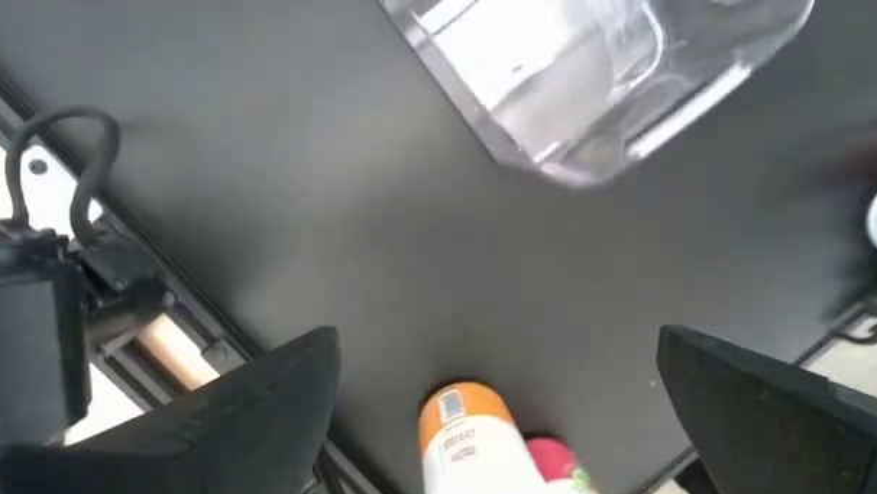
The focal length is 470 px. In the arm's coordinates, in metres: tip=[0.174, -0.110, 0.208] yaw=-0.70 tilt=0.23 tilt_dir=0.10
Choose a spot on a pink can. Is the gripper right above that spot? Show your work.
Pink can: at (568, 477)
Spot straight below the gripper: (420, 235)
Gap right in the image ~ 0.090 m
Gap up in the image ~ -0.156 m
Image right, in the arm's axes = (cos(yaw), sin(yaw)) = (cos(-0.70), sin(-0.70)) = (0.765, -0.644)
Image up, in the arm's axes = (-sin(yaw), cos(yaw)) = (0.644, 0.765)
Move = gap right * image right + gap up * image up = 0.090 * (0.765, -0.644) + (-0.156) * (0.644, 0.765) = (-0.032, -0.177) m
Target = tip + move = (0.174, -0.110) + (-0.032, -0.177) = (0.142, -0.287) m
Length of the move = sqrt((-0.032)**2 + (-0.177)**2) = 0.180 m
Lined up (within 0.02 m)? 0.180 >= 0.02, so no
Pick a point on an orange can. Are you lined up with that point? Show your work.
Orange can: at (459, 435)
Spot straight below the gripper: (420, 235)
Gap right in the image ~ 0.014 m
Gap up in the image ~ -0.110 m
Image right, in the arm's axes = (cos(yaw), sin(yaw)) = (cos(-0.70), sin(-0.70)) = (0.765, -0.644)
Image up, in the arm's axes = (-sin(yaw), cos(yaw)) = (0.644, 0.765)
Move = gap right * image right + gap up * image up = 0.014 * (0.765, -0.644) + (-0.110) * (0.644, 0.765) = (-0.060, -0.093) m
Target = tip + move = (0.174, -0.110) + (-0.060, -0.093) = (0.114, -0.203) m
Length of the move = sqrt((-0.060)**2 + (-0.093)**2) = 0.111 m
Lined up (within 0.02 m)? 0.111 >= 0.02, so no
